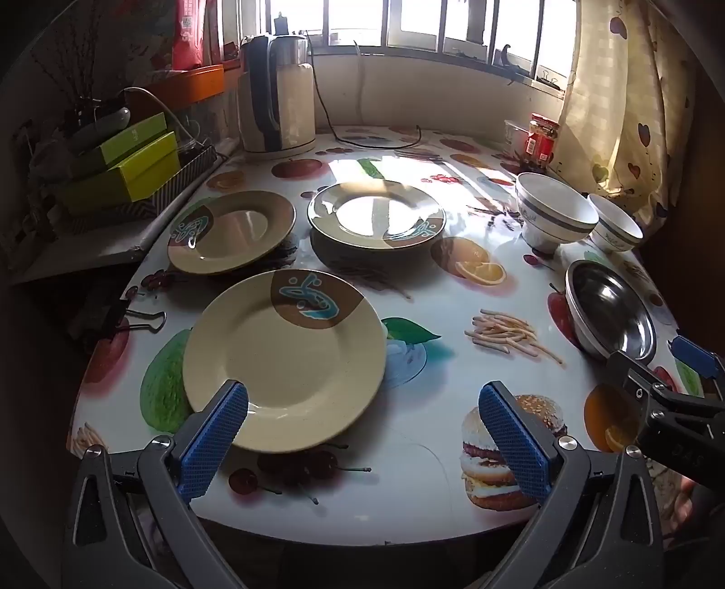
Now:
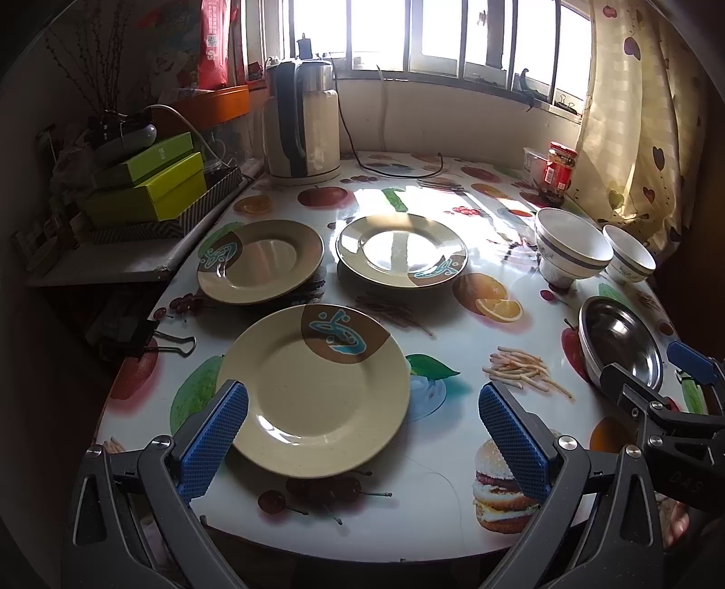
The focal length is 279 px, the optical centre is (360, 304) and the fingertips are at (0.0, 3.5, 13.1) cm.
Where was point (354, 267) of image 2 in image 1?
[327, 232]
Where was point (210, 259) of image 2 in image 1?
[181, 234]
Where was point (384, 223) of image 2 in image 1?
[359, 189]
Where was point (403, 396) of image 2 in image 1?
[379, 361]
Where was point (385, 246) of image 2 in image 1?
[360, 211]
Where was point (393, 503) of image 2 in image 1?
[373, 479]
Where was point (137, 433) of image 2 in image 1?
[110, 418]
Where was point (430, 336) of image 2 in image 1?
[407, 299]
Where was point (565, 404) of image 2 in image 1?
[556, 369]
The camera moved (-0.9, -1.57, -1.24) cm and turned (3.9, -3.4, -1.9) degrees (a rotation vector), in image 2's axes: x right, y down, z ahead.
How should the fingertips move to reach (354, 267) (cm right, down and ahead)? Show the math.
In image 1: (327, 232)
Lens distortion: too large to triangulate
Depth ≈ 27.4 cm
Right of the camera = (x - centre x) * depth / focal length = (354 - 360) * 27.4 / 279 = -0.6 cm
Down from the camera = (y - centre y) * depth / focal length = (267 - 304) * 27.4 / 279 = -3.6 cm
From the fingertips = (right, down, depth) - fingertips = (-0.6, -3.6, 27.4) - (0.0, 3.5, 13.1) = (-0.6, -7.1, 14.3) cm
Is that point where the fingertips would close? no
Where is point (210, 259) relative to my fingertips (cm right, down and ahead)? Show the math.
In image 1: (181, 234)
Lens distortion: too large to triangulate
Depth ≈ 29.3 cm
Right of the camera ≈ -17.8 cm
Down from the camera ≈ -5.3 cm
From the fingertips = (right, down, depth) - fingertips = (-17.8, -5.3, 29.3) - (0.0, 3.5, 13.1) = (-17.8, -8.8, 16.2) cm
Is that point where the fingertips would close? no
